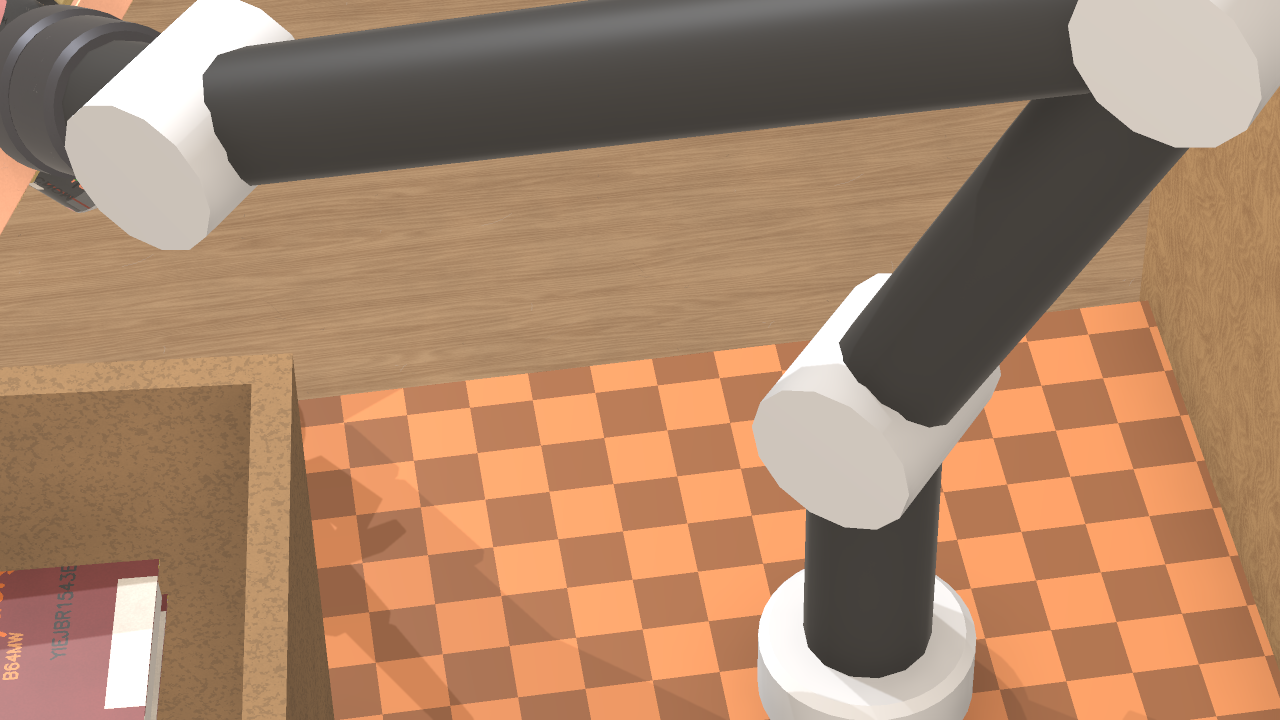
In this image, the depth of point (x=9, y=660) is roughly 1.3 m.
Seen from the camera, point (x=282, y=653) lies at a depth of 1.2 m.
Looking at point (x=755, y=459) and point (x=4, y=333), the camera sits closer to point (x=755, y=459).
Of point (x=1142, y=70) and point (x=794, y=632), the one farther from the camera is point (x=794, y=632).
